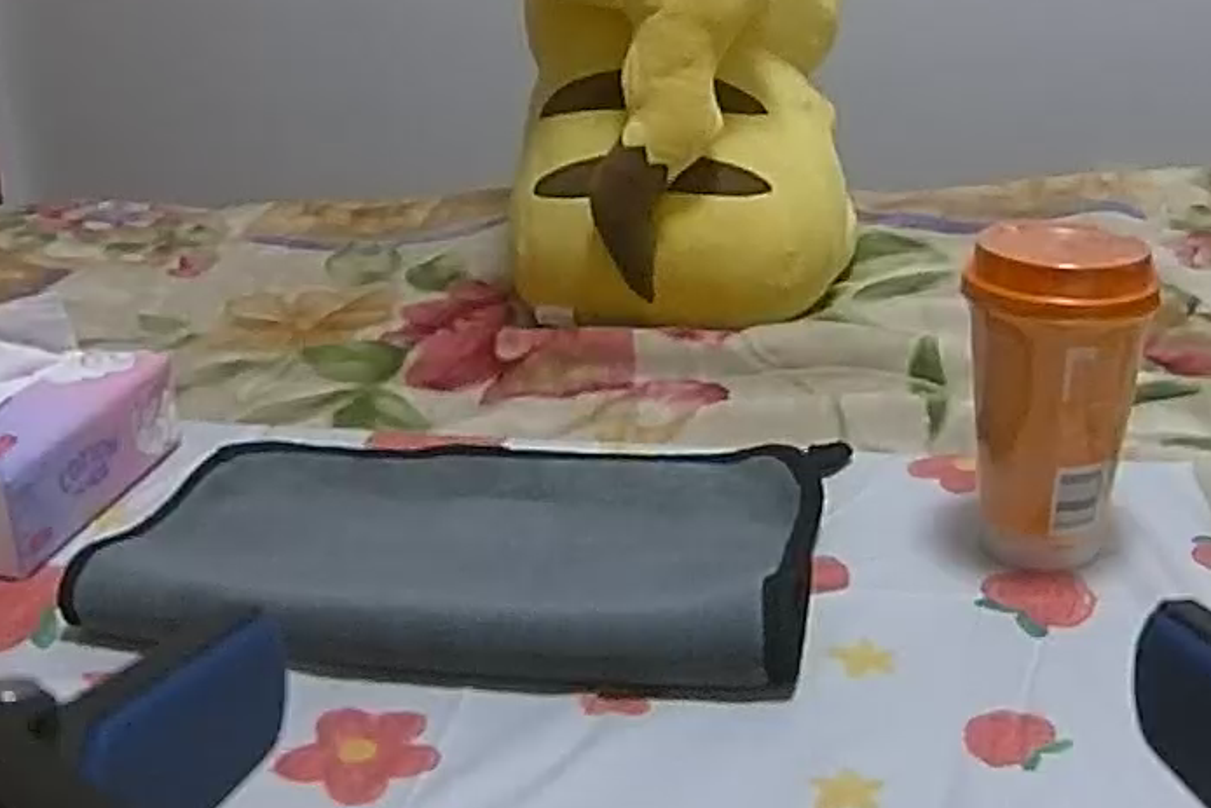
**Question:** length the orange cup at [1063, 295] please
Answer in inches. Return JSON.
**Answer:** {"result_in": 5.7}

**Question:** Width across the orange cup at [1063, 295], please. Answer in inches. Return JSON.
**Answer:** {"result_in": 2.5}

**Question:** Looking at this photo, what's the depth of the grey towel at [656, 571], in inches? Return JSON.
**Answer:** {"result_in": 20.1}

